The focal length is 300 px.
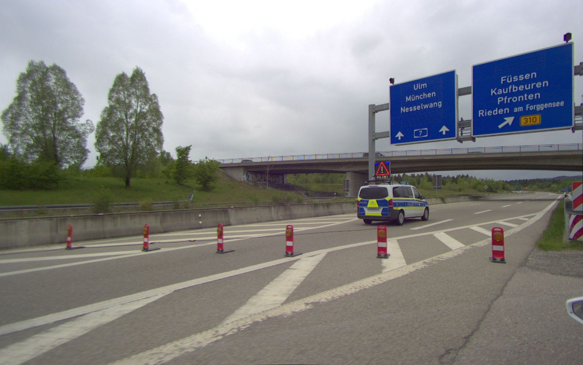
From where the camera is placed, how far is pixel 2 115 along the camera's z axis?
31.8m

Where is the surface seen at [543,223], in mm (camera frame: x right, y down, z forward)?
(11422, 1711, 13666)

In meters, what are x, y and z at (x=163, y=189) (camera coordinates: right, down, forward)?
(-17.92, 0.56, 41.00)

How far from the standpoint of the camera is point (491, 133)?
827 inches

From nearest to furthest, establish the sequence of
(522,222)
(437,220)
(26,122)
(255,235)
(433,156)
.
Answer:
(255,235), (522,222), (437,220), (26,122), (433,156)

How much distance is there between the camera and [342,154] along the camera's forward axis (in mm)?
59728

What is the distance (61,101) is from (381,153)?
48.9 metres

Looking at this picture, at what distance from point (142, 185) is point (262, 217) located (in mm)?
30912

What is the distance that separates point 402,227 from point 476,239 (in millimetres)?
3683

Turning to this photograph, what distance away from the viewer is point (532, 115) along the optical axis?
64.0 ft

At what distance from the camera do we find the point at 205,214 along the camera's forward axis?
14.3 meters

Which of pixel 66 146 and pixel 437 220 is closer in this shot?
pixel 437 220

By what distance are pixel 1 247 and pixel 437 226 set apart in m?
15.8

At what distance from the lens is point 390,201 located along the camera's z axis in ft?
44.3

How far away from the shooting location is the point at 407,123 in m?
25.0

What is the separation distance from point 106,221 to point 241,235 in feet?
16.7

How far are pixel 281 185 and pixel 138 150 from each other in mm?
42731

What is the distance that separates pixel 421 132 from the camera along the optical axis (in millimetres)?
24215

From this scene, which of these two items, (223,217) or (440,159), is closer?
(223,217)

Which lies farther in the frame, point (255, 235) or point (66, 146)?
point (66, 146)

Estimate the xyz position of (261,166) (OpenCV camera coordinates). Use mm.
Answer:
(-7268, -3888, 68293)

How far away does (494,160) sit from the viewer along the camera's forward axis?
2056 inches

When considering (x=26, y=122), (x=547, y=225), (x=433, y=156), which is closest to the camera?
(x=547, y=225)
